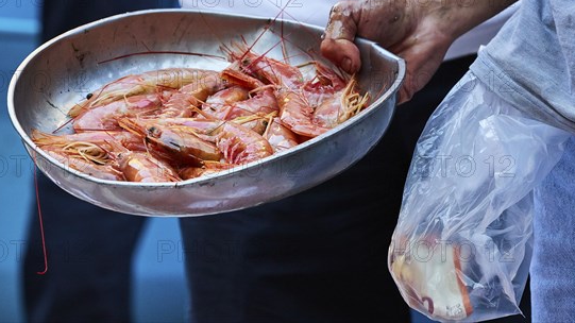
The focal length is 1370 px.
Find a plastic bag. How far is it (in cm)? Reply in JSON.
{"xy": [471, 206], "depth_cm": 100.2}
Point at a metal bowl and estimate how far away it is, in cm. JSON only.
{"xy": [189, 35], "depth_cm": 113.1}
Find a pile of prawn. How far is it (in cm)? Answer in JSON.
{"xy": [201, 118], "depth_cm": 105.2}
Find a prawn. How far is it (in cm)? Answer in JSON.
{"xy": [139, 86], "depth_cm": 108.9}
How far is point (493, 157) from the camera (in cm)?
100.2
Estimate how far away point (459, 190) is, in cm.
100.4
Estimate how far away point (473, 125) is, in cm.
101.8
